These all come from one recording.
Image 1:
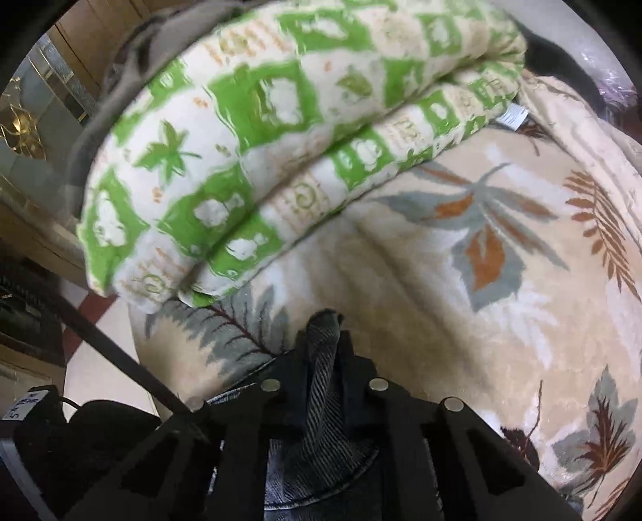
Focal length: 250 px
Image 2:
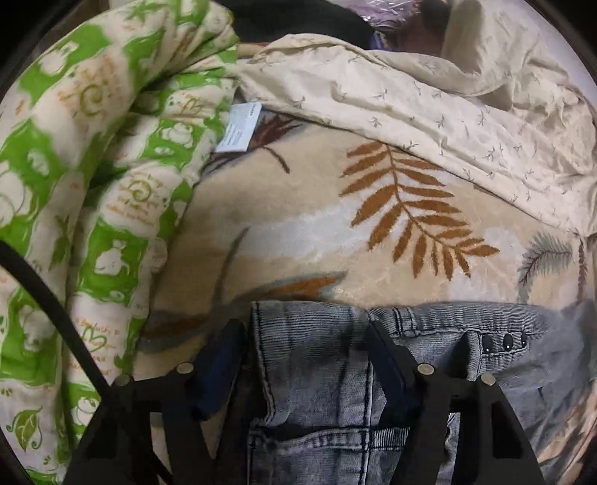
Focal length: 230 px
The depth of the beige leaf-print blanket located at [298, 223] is 15.0 cm.
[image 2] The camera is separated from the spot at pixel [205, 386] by 6.5 cm.
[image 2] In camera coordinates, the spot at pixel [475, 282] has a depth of 14.8 cm.
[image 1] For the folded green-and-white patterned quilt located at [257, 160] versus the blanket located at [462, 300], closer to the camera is the folded green-and-white patterned quilt.
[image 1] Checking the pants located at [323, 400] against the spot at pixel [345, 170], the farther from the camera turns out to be the spot at pixel [345, 170].
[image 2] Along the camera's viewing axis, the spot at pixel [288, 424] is 9.7 cm out.
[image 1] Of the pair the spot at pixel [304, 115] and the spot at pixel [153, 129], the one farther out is the spot at pixel [304, 115].
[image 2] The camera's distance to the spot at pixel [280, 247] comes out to 14.3 cm.
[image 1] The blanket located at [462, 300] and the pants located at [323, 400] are 10.2 cm apart.
